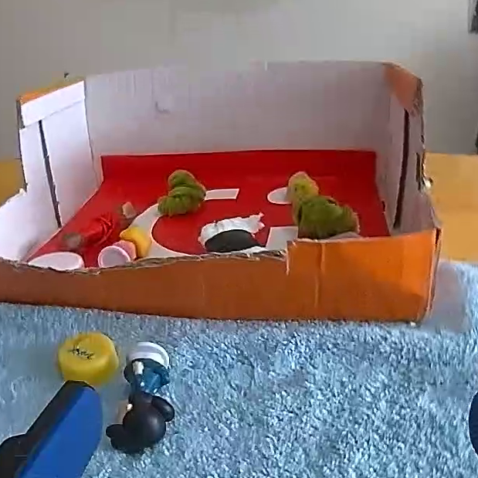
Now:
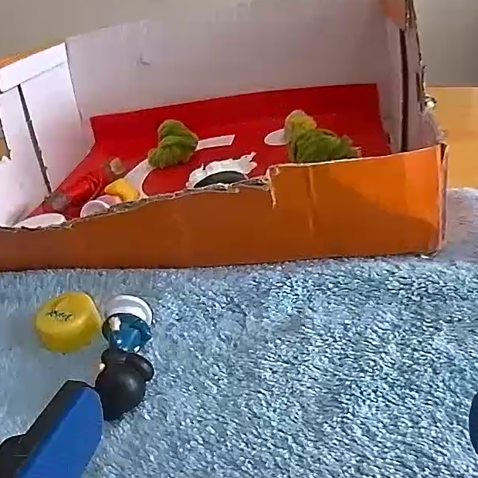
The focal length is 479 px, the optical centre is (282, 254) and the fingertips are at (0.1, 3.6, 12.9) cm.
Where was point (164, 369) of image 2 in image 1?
[180, 411]
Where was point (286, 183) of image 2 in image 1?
[300, 256]
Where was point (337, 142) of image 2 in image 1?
[340, 211]
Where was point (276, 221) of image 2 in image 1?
[285, 286]
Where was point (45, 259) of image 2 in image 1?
[64, 297]
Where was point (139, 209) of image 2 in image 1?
[162, 266]
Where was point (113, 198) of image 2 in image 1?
[129, 244]
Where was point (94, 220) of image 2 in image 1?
[119, 271]
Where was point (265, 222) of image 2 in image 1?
[277, 288]
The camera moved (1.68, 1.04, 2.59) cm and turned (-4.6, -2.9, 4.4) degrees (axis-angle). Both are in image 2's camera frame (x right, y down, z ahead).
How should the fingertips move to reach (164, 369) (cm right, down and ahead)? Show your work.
In image 1: (180, 411)
Lens distortion: large, but it mostly cancels out here
With the camera's turn undone = (180, 411) rotated by (4.6, 2.9, -4.4) degrees = (218, 374)
Shift in x = 218 - 164 = 54 px
Pixels from centre = 218 - 282 = -64 px
Depth = (focal length · move right - pixels from centre · move ahead) / shift = (479 · 1.68 - (-64) · 2.59) / 54 = (804.72 - (-165.76)) / 54 = 970.48 / 54 = 18.0 cm
Right of the camera ≈ -4.7 cm
Down from the camera ≈ 4.5 cm
Offset = (right, down, depth) - fingertips = (-4.7, 4.5, 18.0) - (0.1, 3.6, 12.9) = (-4.8, 0.9, 5.1) cm
If I closed now, would that point be between the fingertips? no
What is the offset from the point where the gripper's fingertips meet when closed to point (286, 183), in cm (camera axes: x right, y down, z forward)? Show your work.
In image 1: (300, 256)
Lens distortion: small
With the camera's turn undone = (300, 256) rotated by (4.6, 2.9, -4.4) degrees = (323, 215)
Shift in x = 323 - 286 = 37 px
Pixels from centre = 323 - 282 = 41 px
Depth = (focal length · move right - pixels from centre · move ahead) / shift = (479 · 1.68 - 41 · 2.59) / 37 = (804.72 - 106.19) / 37 = 698.53 / 37 = 18.9 cm
Right of the camera = (x - centre x) · depth / focal length = (286 - 282) · 18.9 / 479 = 0.2 cm
Down from the camera = (y - centre y) · depth / focal length = (183 - 254) · 18.9 / 479 = -2.8 cm
Offset = (right, down, depth) - fingertips = (0.2, -2.8, 18.9) - (0.1, 3.6, 12.9) = (0.1, -6.4, 6.0) cm
If I closed now, would that point be between the fingertips? no
